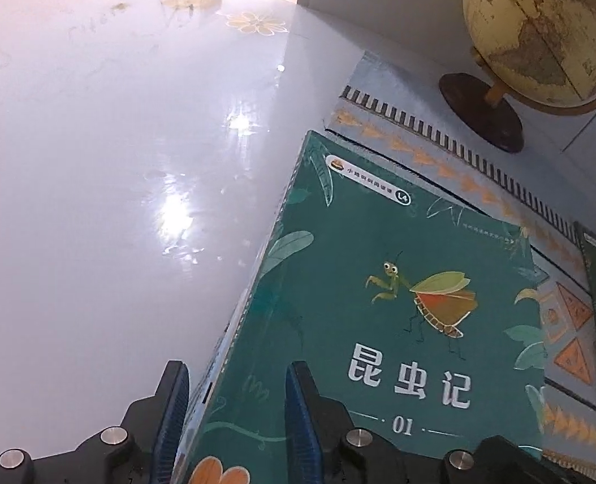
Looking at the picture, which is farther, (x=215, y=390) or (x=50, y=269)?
(x=50, y=269)

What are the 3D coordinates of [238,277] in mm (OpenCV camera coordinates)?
(-36, 22, 207)

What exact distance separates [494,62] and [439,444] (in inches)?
14.75

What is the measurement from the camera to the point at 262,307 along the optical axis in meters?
0.140

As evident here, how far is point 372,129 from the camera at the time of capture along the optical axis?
1.018ft

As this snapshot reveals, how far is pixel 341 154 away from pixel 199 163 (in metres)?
0.107

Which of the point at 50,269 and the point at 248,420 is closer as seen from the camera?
the point at 248,420

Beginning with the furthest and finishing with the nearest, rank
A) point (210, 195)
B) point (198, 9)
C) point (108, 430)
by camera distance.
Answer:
point (198, 9) → point (210, 195) → point (108, 430)

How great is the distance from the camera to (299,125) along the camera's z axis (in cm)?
28.9

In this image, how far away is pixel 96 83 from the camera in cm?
27.4

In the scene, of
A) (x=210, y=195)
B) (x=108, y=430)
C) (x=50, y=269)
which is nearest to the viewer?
(x=108, y=430)

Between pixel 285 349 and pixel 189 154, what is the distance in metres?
0.175

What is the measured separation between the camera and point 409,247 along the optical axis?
0.179 metres

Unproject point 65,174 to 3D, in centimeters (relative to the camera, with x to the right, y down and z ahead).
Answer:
(-17.0, -5.6, 21.5)

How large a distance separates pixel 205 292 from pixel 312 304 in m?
0.079

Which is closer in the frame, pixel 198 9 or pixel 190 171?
pixel 190 171

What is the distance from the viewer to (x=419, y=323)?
158 millimetres

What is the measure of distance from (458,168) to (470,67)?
0.255 m

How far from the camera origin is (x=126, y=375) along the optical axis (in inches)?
6.35

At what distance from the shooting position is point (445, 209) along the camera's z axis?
0.202 metres

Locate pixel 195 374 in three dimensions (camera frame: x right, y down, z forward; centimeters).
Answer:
(-5.4, 7.2, 17.2)

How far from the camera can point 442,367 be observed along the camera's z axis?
0.486 feet

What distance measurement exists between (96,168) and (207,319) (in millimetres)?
145
